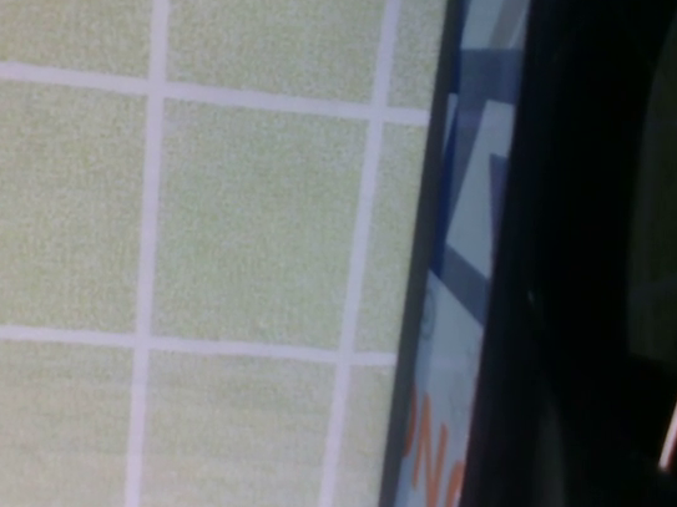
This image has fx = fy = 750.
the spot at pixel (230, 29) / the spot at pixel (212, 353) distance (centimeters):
6.2
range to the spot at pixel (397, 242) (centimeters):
14.9
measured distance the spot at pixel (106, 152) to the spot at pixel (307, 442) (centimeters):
7.1
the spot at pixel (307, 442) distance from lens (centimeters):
15.8
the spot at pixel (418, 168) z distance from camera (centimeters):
14.6
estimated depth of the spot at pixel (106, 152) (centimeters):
13.8
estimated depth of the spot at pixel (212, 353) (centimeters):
15.1
